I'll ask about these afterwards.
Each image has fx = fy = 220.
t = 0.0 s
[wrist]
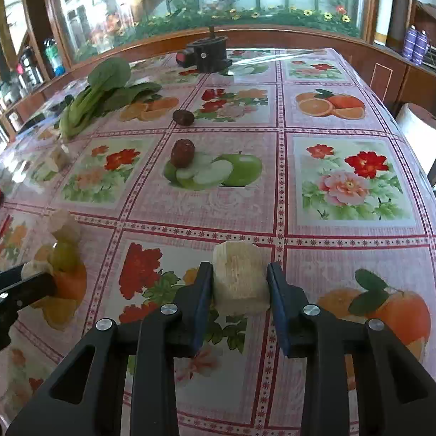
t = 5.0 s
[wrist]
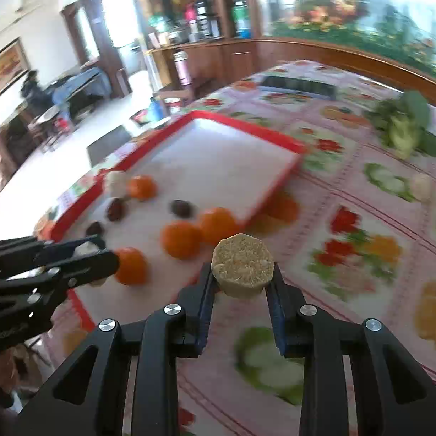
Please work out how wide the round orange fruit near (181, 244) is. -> 3.9 cm
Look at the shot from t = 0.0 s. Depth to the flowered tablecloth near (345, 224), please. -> 14.1 cm
